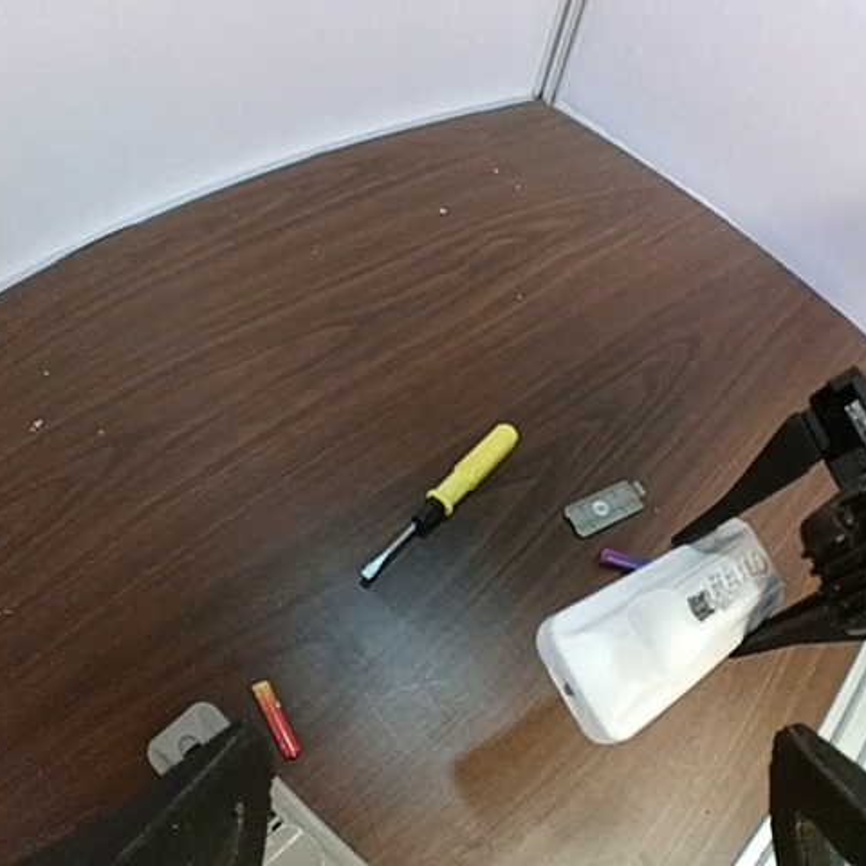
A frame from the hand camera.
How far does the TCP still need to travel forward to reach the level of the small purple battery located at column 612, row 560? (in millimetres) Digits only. 264
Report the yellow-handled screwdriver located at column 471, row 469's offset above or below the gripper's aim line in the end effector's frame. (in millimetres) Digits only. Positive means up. -86
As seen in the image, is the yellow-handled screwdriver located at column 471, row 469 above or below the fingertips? above
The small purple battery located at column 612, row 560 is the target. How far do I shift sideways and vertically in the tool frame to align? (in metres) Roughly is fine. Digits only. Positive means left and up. (-0.06, -0.14)
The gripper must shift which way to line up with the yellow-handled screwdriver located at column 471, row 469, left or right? left
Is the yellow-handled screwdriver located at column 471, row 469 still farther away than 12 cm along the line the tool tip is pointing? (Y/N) Y
